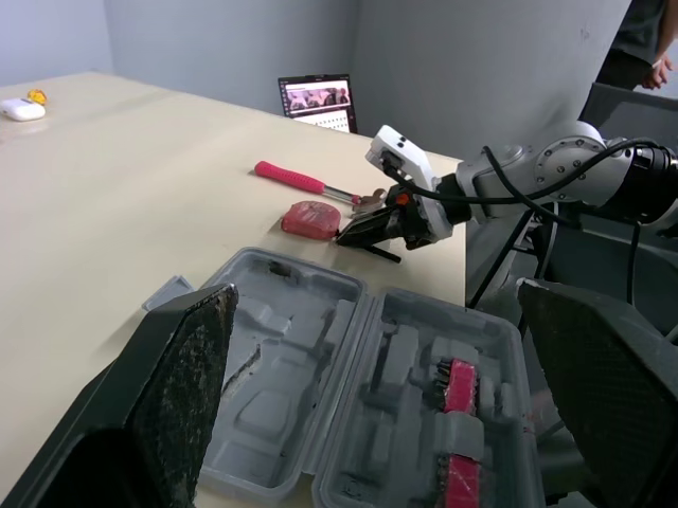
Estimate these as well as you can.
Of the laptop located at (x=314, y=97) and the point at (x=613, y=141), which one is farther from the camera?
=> The laptop located at (x=314, y=97) lies farther out.
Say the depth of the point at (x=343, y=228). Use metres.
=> 0.457 metres, roughly.
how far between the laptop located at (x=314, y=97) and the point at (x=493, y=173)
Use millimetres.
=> Roughly 817 millimetres.
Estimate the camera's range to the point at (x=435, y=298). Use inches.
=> About 13.4 inches.
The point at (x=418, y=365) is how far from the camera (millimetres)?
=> Depth: 293 millimetres.
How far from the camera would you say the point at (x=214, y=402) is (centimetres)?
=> Around 8.5 centimetres.
